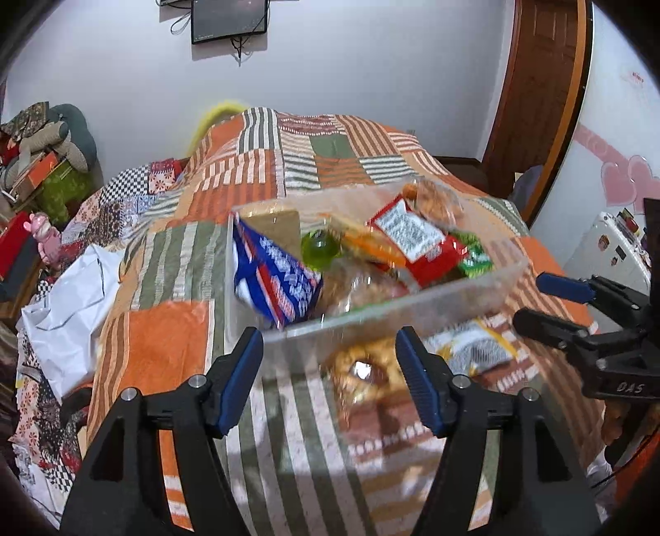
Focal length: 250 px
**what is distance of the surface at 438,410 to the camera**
About 6.0 centimeters

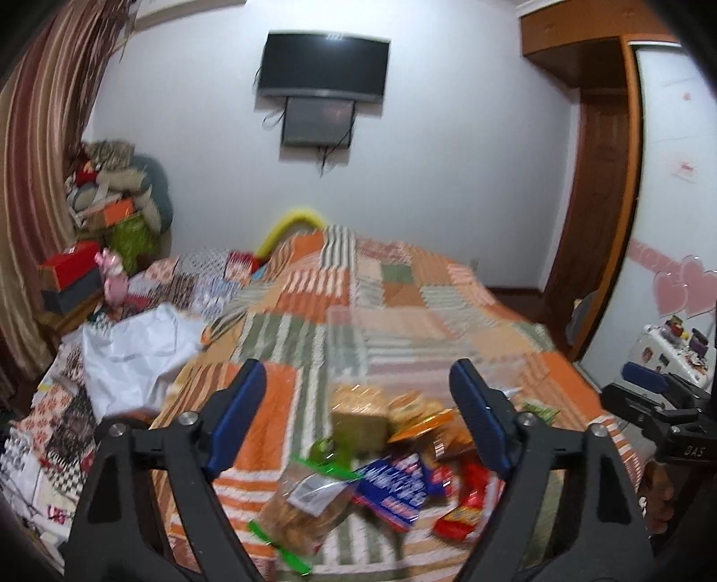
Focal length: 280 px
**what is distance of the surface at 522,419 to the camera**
About 7.0 centimeters

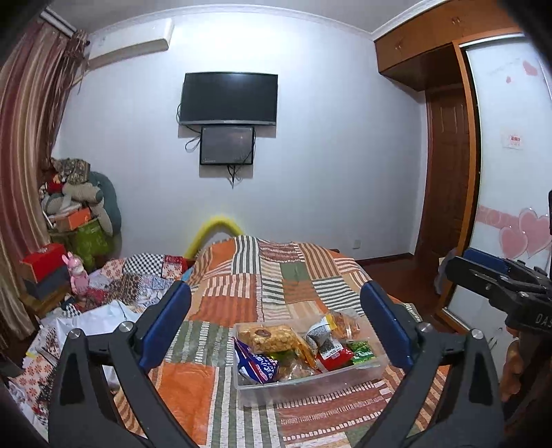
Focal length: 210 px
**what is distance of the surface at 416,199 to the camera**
About 205.4 centimeters

